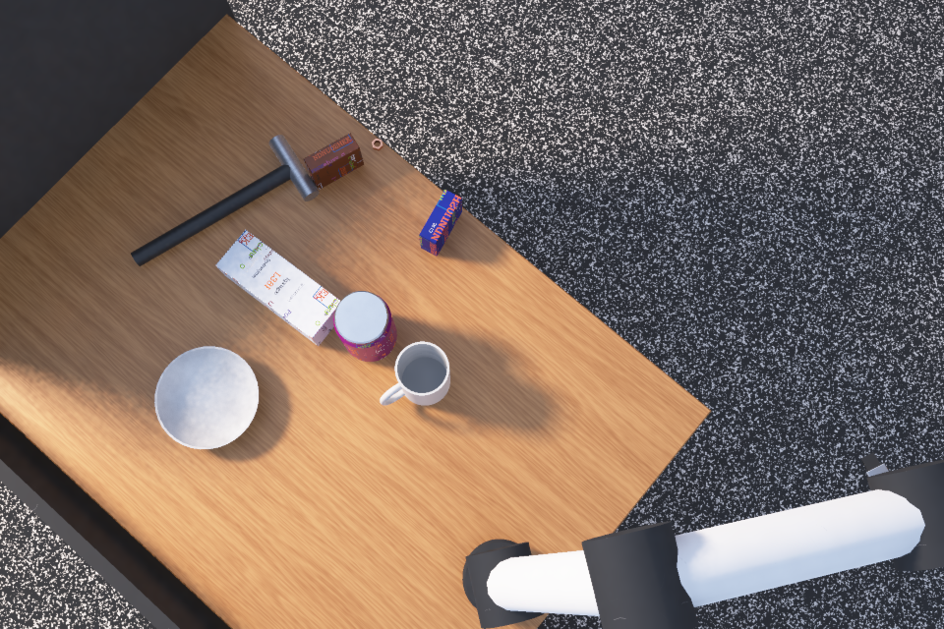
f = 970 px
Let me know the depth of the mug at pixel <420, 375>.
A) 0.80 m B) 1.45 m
B
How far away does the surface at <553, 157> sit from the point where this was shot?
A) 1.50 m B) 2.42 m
B
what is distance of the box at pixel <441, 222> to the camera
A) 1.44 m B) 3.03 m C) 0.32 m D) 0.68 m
A
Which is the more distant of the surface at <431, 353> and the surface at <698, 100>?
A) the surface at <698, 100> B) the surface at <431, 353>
A
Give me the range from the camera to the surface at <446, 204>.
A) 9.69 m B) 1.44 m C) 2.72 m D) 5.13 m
B
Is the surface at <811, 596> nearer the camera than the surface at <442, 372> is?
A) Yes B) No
B
